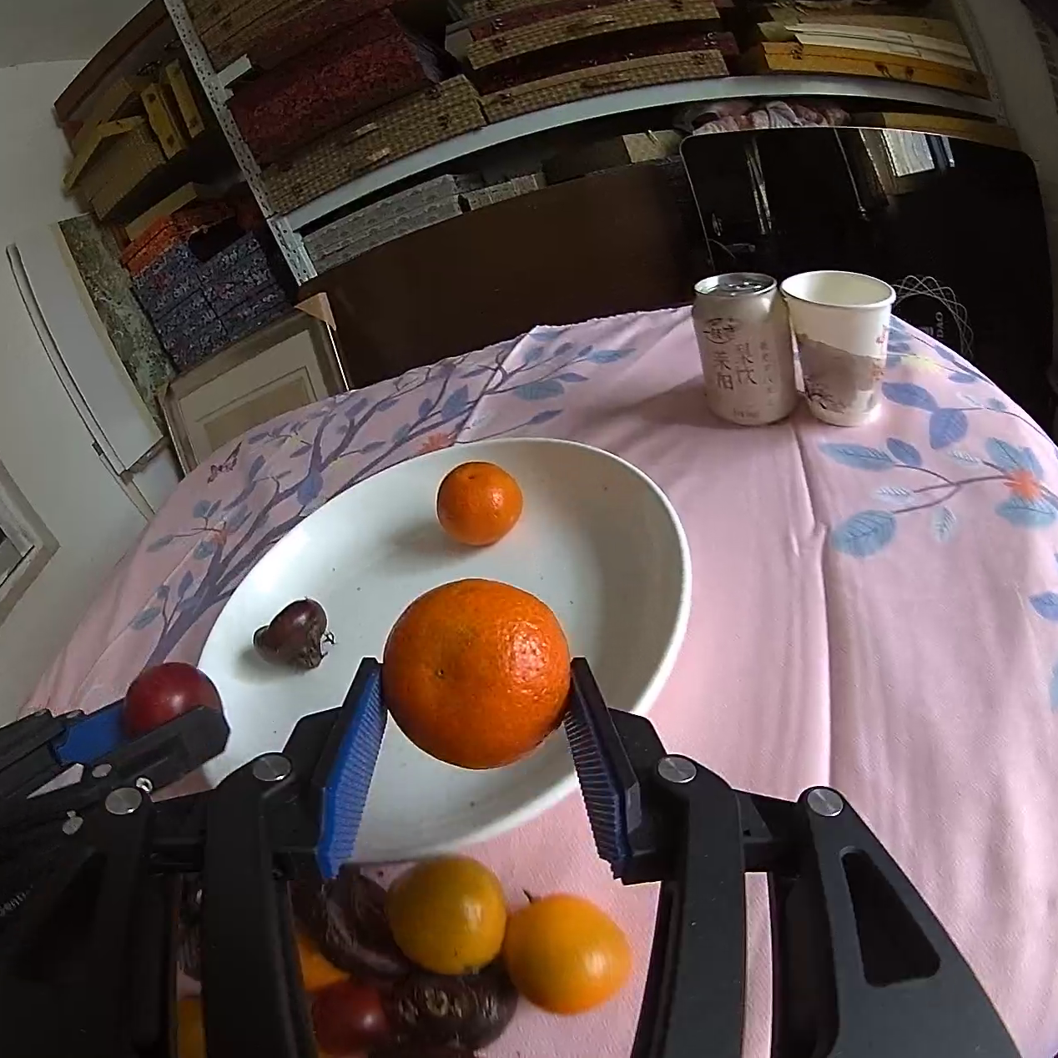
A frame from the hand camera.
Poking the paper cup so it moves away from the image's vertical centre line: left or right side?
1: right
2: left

2

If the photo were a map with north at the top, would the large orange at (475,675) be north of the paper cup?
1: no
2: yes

1

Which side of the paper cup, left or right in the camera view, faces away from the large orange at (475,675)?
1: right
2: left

1

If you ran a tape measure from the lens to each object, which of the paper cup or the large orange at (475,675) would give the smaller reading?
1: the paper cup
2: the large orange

2

